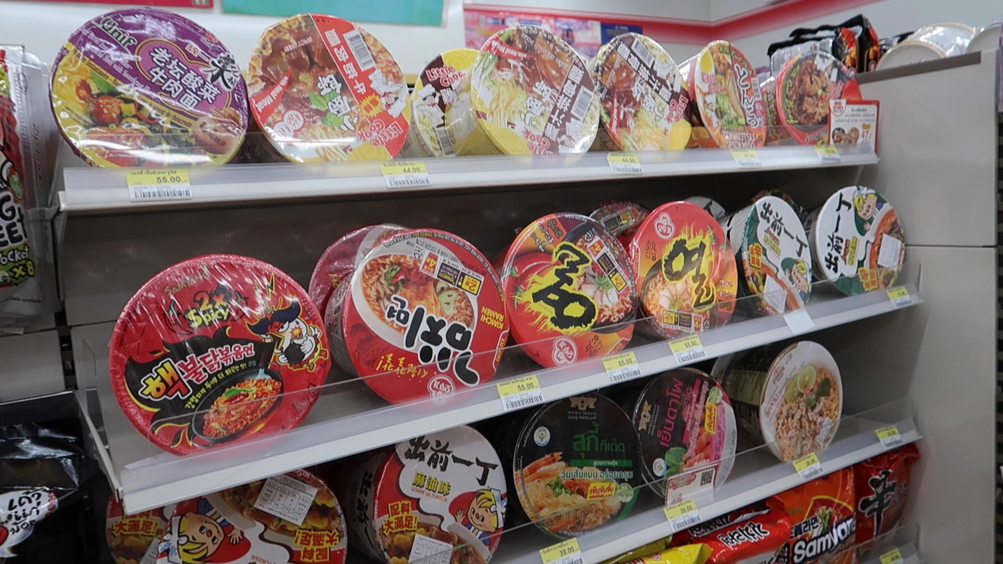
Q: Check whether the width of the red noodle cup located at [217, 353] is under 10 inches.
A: Yes
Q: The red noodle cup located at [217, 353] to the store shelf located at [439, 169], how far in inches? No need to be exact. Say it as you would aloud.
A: Nine inches
